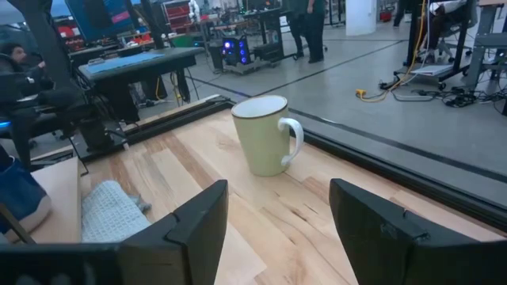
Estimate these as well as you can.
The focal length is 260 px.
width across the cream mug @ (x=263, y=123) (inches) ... 4.0
